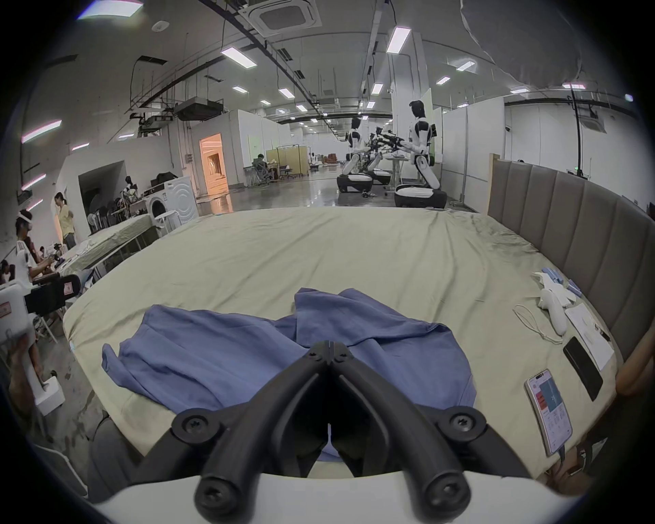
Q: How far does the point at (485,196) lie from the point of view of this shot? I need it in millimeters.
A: Close to 2081 mm.
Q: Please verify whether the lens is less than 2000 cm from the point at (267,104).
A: yes
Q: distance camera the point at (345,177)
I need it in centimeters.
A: Looks like 366.8 cm.
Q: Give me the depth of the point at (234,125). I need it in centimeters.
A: It's roughly 547.4 cm from the lens.
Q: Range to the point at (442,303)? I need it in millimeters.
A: The camera is 340 mm from the point at (442,303).
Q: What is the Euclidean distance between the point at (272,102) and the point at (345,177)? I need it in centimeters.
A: Looks like 624.7 cm.
